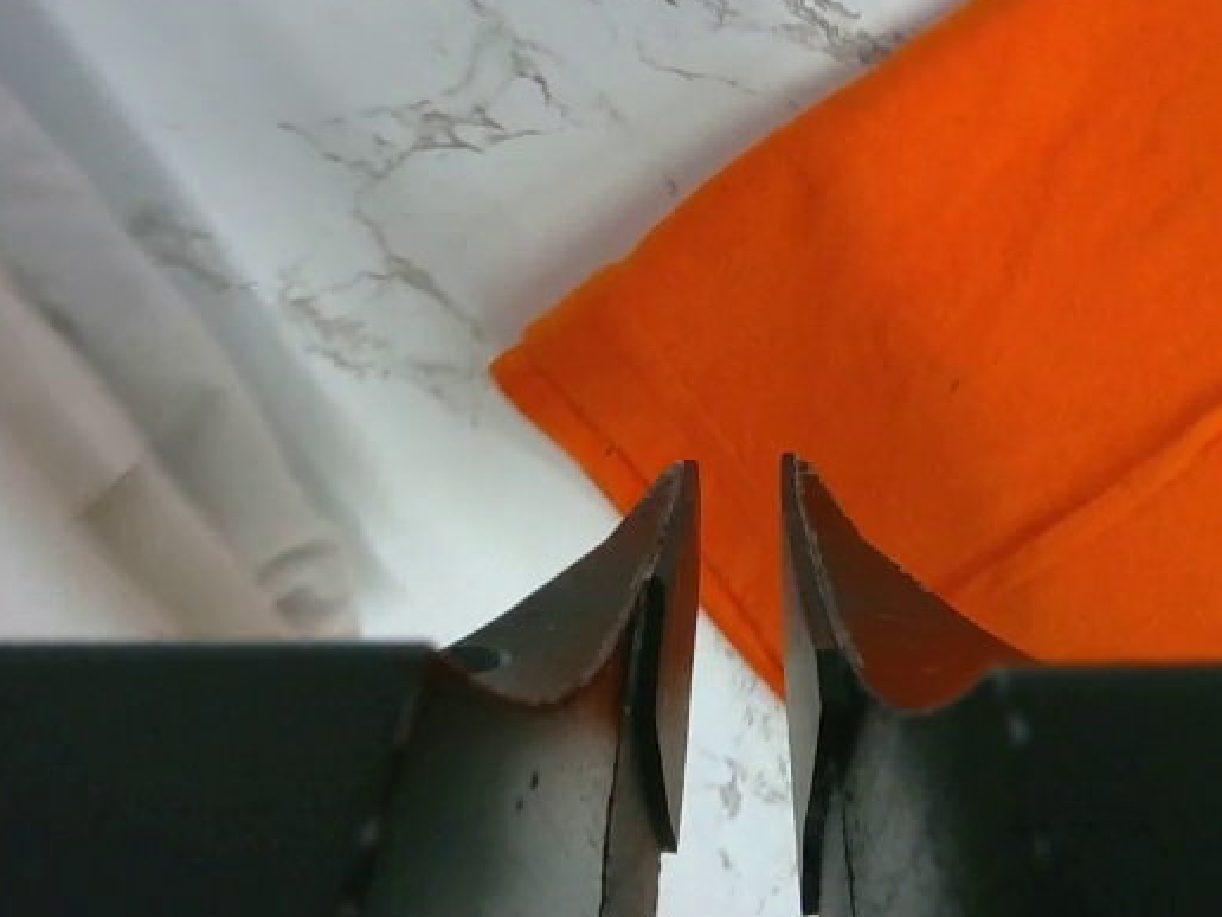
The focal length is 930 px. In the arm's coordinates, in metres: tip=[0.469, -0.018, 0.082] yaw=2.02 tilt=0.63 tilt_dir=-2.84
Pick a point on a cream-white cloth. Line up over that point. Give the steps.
Cream-white cloth: at (117, 484)
Where the gripper would land: (707, 379)
Offset right in the image ~ -0.096 m
Offset up in the image ~ 0.003 m
Image right, in the arm's axes = (cos(yaw), sin(yaw)) = (cos(2.02), sin(2.02)) = (-0.434, 0.901)
Image up, in the arm's axes = (-sin(yaw), cos(yaw)) = (-0.901, -0.434)
Move = offset right * image right + offset up * image up = -0.096 * (-0.434, 0.901) + 0.003 * (-0.901, -0.434) = (0.039, -0.088) m
Target = tip + move = (0.469, -0.018) + (0.039, -0.088) = (0.508, -0.106) m
Distance to move = sqrt(0.039**2 + (-0.088)**2) = 0.096 m
Already lined up (within 0.02 m)? 0.096 >= 0.02, so no
